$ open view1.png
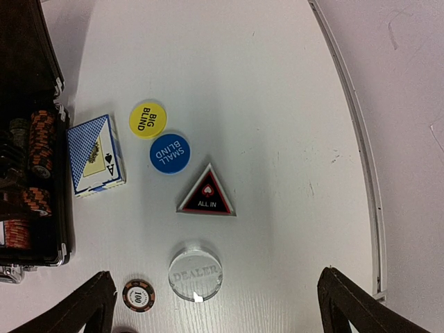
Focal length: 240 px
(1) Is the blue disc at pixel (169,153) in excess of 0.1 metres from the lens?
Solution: Yes.
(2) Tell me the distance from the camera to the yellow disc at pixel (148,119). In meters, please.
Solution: 0.296 metres.
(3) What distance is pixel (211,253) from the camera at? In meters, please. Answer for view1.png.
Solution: 0.266 metres.
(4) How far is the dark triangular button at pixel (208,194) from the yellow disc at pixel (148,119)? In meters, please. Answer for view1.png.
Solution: 0.123 metres.
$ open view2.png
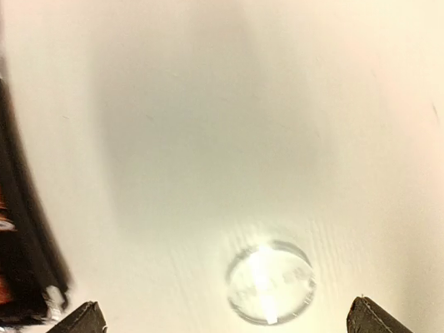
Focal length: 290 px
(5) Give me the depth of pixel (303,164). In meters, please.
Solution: 0.186 metres.
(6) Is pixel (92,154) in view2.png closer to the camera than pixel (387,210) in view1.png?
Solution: Yes.
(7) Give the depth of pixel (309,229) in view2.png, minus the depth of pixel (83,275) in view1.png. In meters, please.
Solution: -0.058 metres.
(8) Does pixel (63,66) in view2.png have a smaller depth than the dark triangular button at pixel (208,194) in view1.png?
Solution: Yes.
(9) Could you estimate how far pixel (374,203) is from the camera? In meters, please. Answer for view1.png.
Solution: 0.311 metres.
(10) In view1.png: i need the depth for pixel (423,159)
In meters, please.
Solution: 0.228 metres.
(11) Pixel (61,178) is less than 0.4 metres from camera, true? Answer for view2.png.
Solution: Yes.
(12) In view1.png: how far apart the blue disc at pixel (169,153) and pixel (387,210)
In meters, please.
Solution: 0.331 metres.
